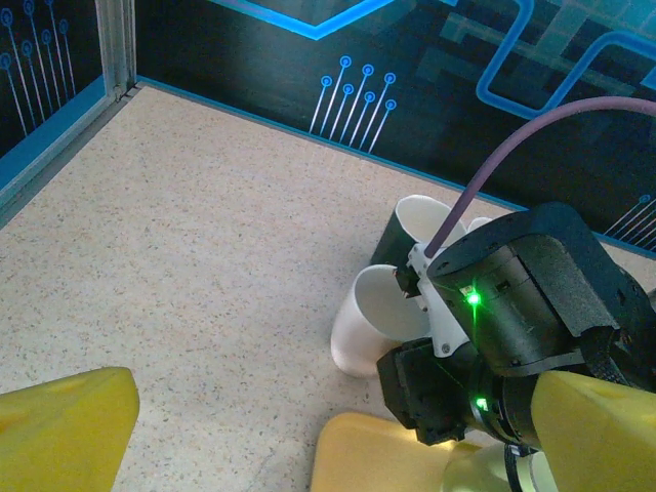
How far does the point at <174, 301> lie from the point of view of this shot, in mm? Digits only. 399
Looking at this photo, what's the depth of the point at <228, 77>, in mm? Digits only. 646
How far does the camera sit from the point at <369, 111>, in mm? Digits only. 660
What's the distance to the point at <585, 159> from the camera position, in mm? Digits only. 680
Give me the depth of the point at <22, 216>. In mm, please. Digits only. 408
